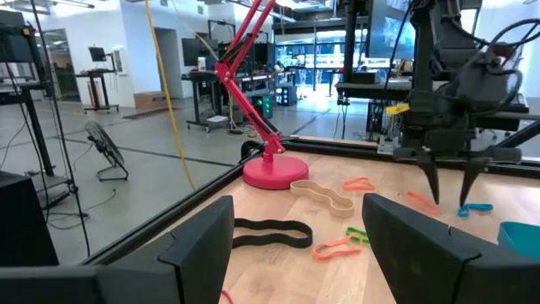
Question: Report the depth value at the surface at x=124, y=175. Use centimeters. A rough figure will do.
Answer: 270 cm

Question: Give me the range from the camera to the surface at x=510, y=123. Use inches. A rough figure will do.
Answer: 38 in

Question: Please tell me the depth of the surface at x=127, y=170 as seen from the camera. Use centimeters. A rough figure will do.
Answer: 278 cm

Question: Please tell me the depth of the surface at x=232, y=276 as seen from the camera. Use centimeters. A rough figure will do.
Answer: 33 cm

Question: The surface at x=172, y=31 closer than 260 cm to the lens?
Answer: no

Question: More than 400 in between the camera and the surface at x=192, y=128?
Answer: no

